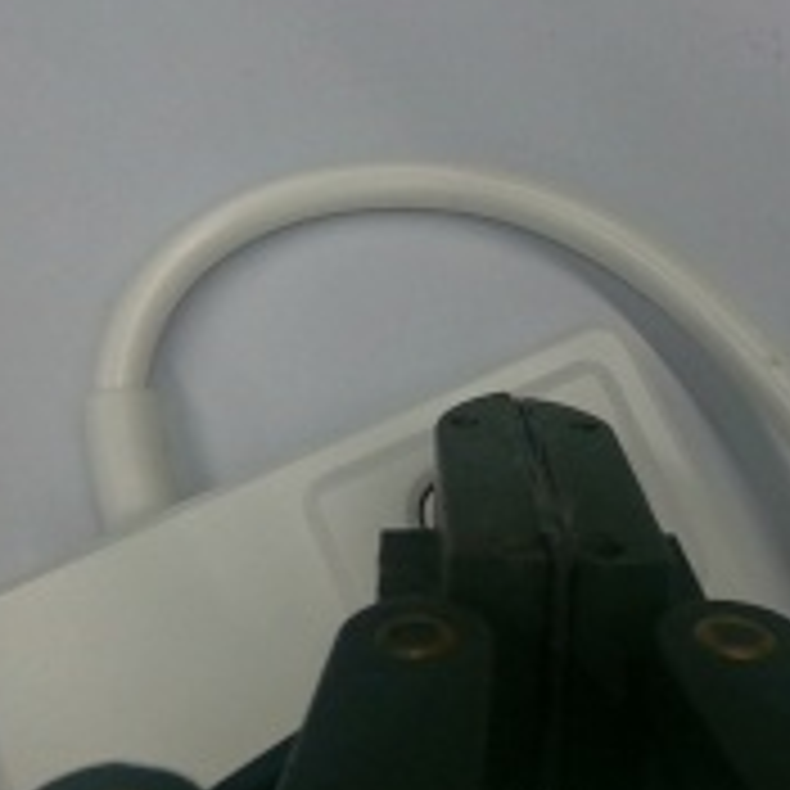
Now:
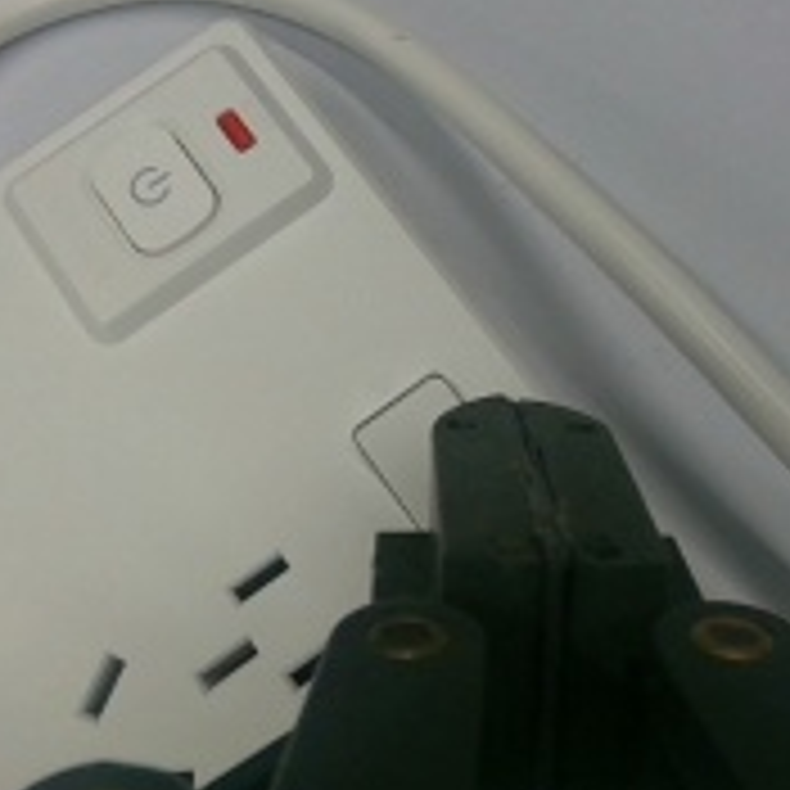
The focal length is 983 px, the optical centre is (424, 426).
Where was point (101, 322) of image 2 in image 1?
hidden
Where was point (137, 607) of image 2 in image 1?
out of view
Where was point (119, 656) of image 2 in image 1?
out of view
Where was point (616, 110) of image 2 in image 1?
out of view
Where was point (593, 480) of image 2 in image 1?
on the gripper
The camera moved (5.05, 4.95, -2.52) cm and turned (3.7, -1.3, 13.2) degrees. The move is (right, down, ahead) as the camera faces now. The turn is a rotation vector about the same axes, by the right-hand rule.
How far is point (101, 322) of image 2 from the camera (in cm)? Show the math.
In image 1: hidden, so can't triangulate
Estimated depth ≈ 12.7 cm
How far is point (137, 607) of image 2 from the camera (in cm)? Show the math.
In image 1: out of view, so can't triangulate
Estimated depth ≈ 12.0 cm
